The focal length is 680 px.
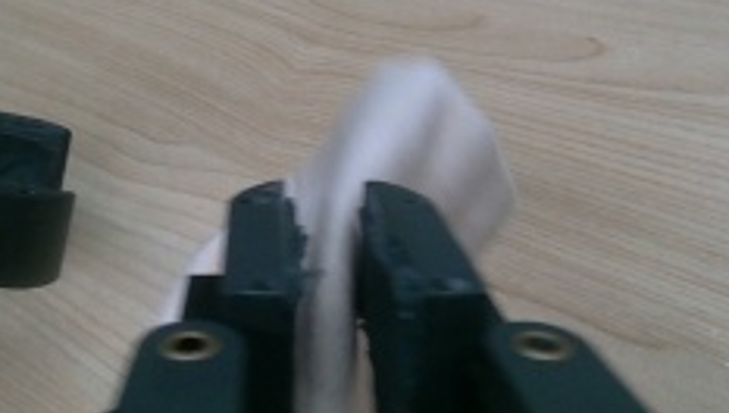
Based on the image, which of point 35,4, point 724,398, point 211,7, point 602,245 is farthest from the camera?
point 35,4

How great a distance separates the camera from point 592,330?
0.169 meters

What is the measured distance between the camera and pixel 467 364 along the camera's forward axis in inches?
3.02

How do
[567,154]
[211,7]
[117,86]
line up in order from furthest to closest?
1. [211,7]
2. [117,86]
3. [567,154]

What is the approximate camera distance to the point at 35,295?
0.653ft

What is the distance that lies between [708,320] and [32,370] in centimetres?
17.4

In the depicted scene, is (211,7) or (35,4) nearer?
(211,7)

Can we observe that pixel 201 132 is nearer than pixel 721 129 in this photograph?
No

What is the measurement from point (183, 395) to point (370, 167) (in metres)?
0.059

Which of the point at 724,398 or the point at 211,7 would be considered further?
the point at 211,7

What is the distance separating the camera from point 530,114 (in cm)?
21.6

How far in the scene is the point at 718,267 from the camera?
0.175m

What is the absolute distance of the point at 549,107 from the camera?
0.216m

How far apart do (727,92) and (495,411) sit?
0.173 meters

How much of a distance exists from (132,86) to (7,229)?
13.1cm

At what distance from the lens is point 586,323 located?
0.170m

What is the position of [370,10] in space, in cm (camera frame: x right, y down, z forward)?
(0.2, -7.5, 26.2)

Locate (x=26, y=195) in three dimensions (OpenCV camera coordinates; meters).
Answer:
(-0.073, -0.002, 0.138)

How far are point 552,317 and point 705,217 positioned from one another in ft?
0.159

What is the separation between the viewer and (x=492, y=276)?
181 millimetres

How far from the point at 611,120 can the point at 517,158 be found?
0.030 m

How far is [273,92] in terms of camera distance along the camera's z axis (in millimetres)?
242

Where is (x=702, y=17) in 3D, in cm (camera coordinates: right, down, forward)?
(10.6, -6.0, 23.1)
